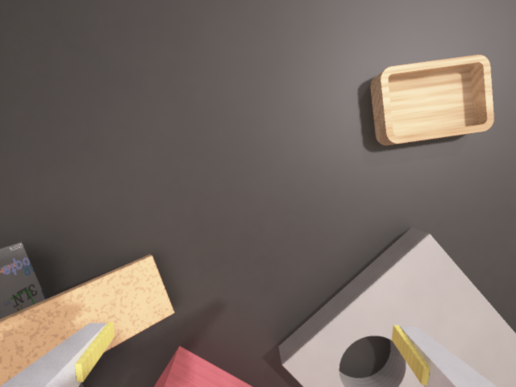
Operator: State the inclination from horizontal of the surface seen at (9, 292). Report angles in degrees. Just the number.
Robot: 90
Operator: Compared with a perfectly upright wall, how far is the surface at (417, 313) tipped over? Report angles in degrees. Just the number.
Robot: 90
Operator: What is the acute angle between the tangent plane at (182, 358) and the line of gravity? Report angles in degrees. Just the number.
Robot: 0
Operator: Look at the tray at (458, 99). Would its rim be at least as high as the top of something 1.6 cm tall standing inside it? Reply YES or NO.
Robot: NO.
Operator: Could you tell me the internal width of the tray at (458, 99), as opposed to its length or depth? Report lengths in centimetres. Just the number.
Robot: 3.8
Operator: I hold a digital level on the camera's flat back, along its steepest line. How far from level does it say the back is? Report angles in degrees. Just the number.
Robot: 5
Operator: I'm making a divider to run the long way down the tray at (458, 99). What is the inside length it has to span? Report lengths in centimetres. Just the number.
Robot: 6.1
